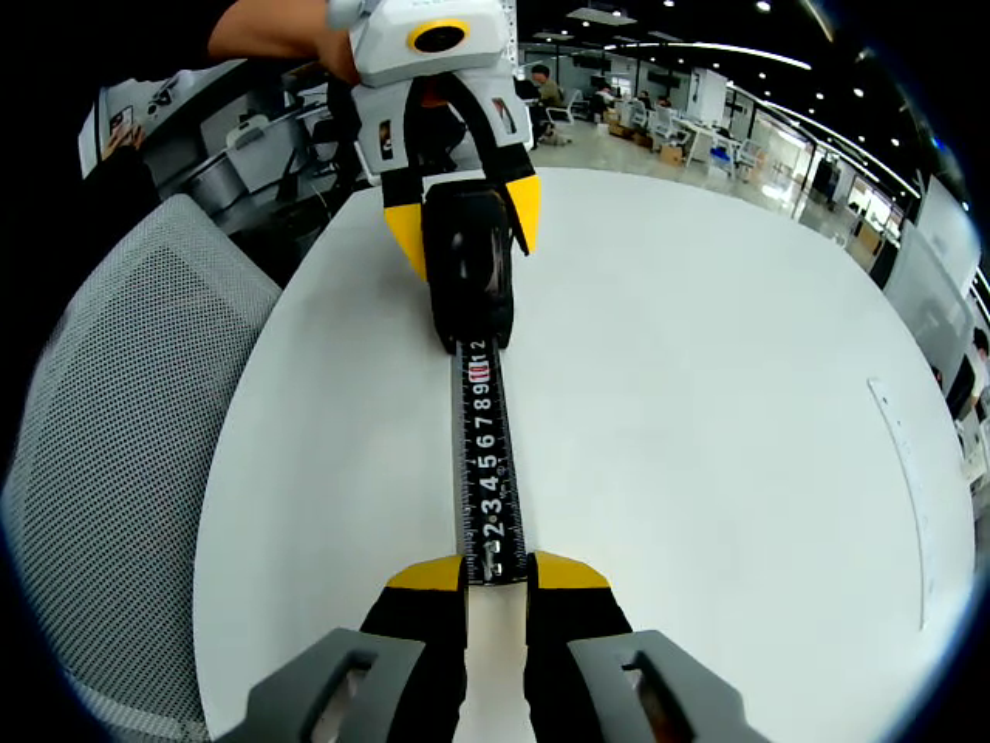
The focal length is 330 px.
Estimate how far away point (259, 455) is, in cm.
15.6
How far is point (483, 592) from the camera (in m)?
0.117
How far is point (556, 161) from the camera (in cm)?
214.0
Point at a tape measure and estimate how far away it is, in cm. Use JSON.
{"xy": [492, 540], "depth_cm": 11.6}
